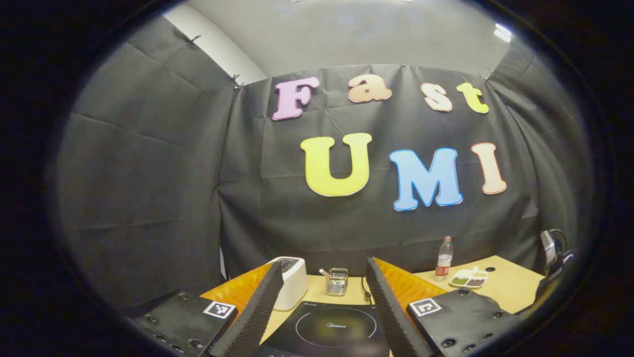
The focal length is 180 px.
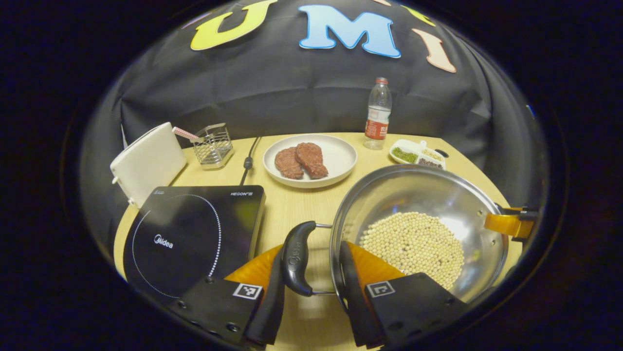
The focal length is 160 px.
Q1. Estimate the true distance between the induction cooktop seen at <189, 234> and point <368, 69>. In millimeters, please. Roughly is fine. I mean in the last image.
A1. 642mm

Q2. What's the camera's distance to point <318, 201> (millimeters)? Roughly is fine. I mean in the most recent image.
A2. 277mm

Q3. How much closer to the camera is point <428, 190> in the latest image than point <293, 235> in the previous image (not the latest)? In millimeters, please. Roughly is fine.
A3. 636mm

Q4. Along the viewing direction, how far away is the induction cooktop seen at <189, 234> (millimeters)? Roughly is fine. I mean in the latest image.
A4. 146mm

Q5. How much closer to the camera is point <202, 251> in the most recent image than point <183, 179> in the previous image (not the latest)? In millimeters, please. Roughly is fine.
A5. 580mm

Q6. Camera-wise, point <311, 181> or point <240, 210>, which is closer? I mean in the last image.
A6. point <240, 210>

